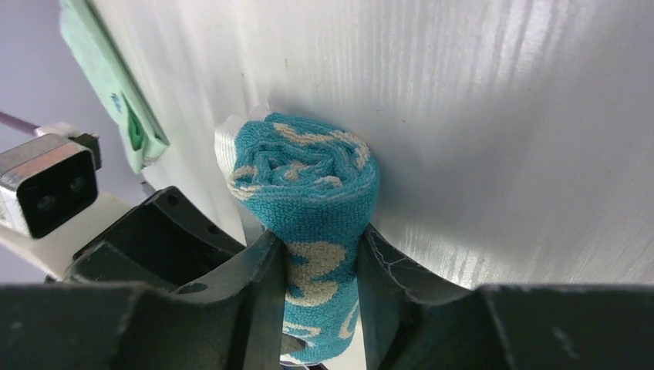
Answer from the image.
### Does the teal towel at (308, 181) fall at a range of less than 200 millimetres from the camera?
Yes.

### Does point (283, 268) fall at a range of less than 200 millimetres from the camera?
Yes.

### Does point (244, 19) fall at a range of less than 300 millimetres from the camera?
Yes.

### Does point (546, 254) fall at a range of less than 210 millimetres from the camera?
Yes.

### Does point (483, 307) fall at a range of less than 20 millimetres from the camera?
No.

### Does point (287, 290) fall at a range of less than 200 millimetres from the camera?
Yes.

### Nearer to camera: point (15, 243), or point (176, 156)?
Going with point (15, 243).

